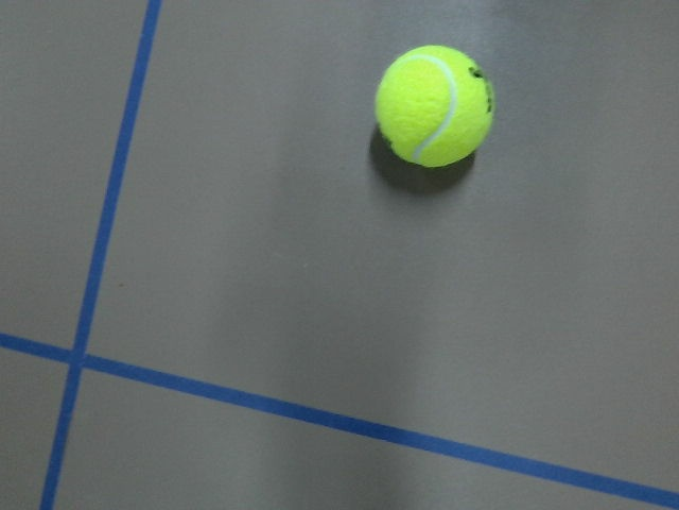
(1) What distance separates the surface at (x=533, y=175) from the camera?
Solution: Roughly 0.315 meters.
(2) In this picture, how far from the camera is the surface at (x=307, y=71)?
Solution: Roughly 0.335 meters.
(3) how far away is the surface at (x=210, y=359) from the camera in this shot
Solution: Roughly 0.332 meters.
